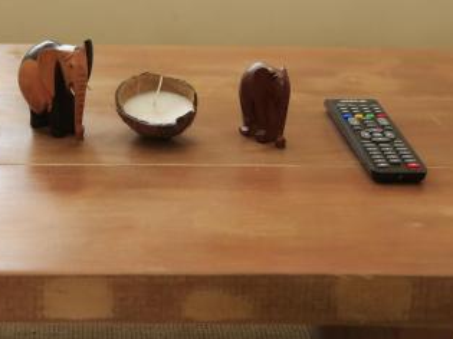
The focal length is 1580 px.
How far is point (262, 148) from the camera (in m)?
1.514
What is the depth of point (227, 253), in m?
1.303
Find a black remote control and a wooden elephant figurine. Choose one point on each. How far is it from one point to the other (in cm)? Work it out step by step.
Black remote control: pixel (376, 141), depth ≈ 150.6 cm
Wooden elephant figurine: pixel (56, 85), depth ≈ 154.0 cm
Gap across the image ≈ 31.1 cm
Depth gap = 154.0 − 150.6 = 3.4 cm
Total distance = √(gap across the image² + depth gap²) = √(31.1² + 3.4²) = 31.3 cm
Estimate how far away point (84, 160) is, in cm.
147.8
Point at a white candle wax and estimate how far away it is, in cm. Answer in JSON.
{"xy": [158, 107], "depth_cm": 157.3}
